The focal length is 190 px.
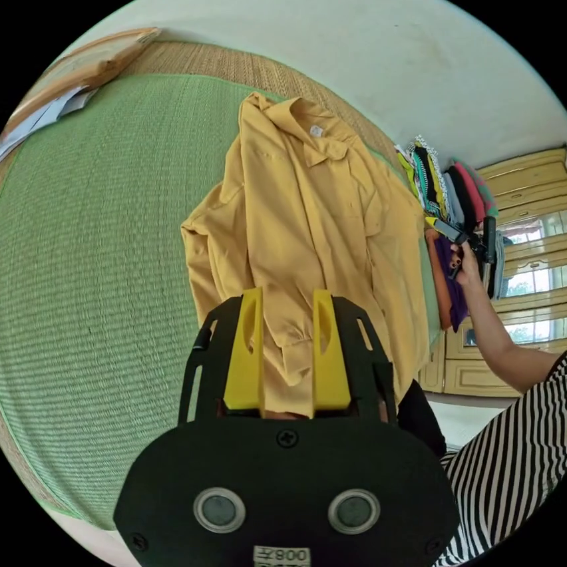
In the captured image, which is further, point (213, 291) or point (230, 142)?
point (230, 142)

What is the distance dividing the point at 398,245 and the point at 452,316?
0.434 m

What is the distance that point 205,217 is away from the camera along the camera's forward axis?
0.182m

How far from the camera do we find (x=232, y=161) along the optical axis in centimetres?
21.0

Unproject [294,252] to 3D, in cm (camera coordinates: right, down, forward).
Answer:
(1.4, -3.9, 23.1)

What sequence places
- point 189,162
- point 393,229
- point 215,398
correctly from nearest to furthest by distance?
point 215,398, point 189,162, point 393,229

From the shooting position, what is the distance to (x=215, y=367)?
0.072m

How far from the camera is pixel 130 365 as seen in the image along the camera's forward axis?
0.131m

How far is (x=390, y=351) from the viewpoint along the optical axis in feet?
1.042

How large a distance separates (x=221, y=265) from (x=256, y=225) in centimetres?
6.3

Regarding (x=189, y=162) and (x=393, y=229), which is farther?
(x=393, y=229)

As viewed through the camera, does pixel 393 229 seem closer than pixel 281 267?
No

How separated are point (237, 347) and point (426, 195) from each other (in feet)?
3.043

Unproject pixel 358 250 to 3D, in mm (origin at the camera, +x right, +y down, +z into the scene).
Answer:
(129, -58, 308)

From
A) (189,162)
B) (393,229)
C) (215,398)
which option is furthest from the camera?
(393,229)

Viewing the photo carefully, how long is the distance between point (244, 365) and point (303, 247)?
0.189 metres

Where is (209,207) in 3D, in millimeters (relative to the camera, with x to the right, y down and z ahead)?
(-81, -84, 188)

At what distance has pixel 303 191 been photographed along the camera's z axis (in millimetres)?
254

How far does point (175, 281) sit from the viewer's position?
170mm

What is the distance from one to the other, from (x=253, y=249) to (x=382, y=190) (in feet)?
1.389

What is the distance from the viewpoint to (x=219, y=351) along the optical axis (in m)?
0.078

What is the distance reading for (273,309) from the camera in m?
0.209

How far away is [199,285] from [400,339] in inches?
14.88
